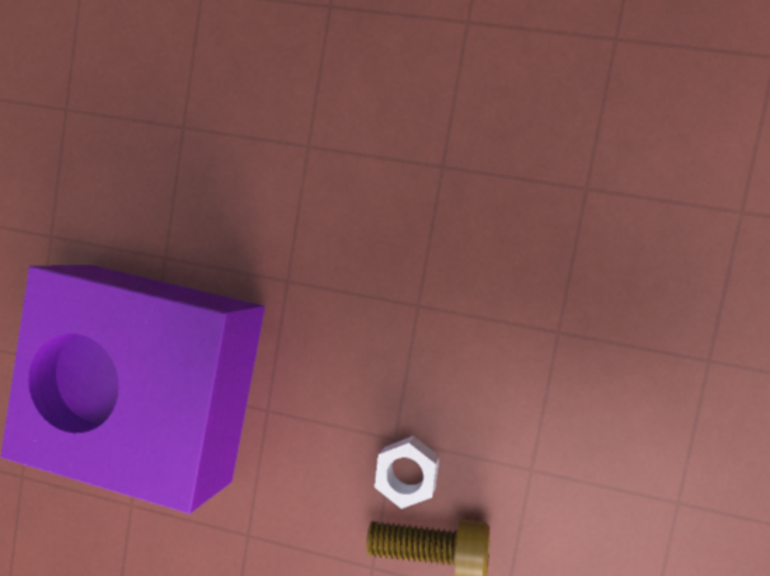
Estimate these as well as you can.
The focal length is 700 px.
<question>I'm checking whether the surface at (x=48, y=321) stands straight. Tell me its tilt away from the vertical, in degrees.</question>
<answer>90</answer>
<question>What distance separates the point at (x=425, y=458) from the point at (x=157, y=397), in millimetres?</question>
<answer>89</answer>
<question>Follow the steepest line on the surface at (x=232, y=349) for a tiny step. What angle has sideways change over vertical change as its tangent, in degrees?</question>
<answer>0</answer>
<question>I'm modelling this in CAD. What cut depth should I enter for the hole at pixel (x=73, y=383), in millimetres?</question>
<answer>14</answer>
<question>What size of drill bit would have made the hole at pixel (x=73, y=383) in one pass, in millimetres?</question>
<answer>33</answer>
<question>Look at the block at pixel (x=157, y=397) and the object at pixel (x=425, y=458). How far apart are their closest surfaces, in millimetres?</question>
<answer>52</answer>
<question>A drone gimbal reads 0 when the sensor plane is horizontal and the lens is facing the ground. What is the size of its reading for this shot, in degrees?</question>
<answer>12</answer>
